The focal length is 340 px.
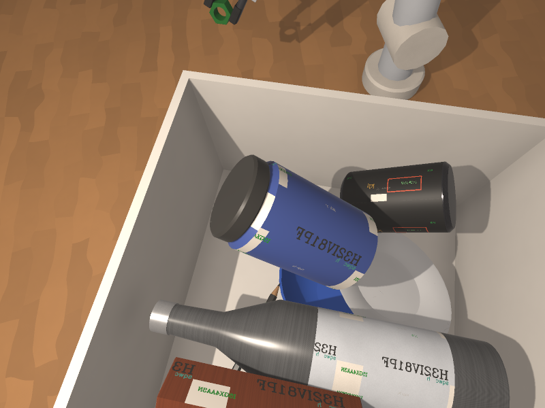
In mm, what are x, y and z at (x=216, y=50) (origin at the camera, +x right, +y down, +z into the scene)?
(-112, -310, 678)

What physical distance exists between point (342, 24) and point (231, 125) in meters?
0.415

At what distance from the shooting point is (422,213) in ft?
1.093

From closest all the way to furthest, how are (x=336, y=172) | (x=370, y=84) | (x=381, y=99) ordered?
(x=381, y=99), (x=336, y=172), (x=370, y=84)

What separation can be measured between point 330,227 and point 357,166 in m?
0.226

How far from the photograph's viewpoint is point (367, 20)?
69.3 centimetres

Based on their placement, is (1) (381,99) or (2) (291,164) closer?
(1) (381,99)

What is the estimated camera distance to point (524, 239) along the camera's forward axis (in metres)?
0.351

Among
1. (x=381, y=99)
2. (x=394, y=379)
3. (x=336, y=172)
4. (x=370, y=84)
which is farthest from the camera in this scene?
(x=370, y=84)

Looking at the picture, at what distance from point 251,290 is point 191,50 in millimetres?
495

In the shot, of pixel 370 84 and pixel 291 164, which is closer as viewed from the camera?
pixel 291 164

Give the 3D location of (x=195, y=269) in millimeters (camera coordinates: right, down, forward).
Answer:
(-118, 100, 511)

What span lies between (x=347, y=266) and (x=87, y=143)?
537mm

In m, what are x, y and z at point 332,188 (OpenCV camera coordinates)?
(0.099, -0.026, 0.552)

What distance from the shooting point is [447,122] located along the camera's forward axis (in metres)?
0.353

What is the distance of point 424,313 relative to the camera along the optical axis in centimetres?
38.7

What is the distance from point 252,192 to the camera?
24.5 centimetres

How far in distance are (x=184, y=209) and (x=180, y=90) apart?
0.478ft

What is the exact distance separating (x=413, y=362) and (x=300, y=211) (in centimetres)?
15.1

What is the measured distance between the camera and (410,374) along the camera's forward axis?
0.264 meters

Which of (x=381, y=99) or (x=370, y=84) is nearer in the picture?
(x=381, y=99)

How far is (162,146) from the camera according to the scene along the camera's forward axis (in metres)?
0.340

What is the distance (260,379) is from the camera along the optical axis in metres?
0.265
